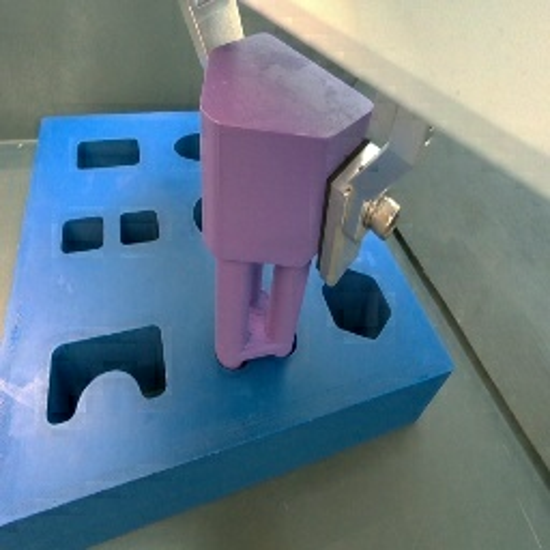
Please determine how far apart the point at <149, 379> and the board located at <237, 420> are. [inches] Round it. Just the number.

3

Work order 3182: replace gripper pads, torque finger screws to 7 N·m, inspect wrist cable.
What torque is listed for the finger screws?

7 N·m

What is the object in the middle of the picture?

It is a purple peg-like piece held by a gripper.

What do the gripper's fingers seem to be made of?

Shiny metal

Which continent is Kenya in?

Kenya is in Africa.

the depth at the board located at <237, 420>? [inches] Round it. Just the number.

6

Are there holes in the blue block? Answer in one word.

Yes

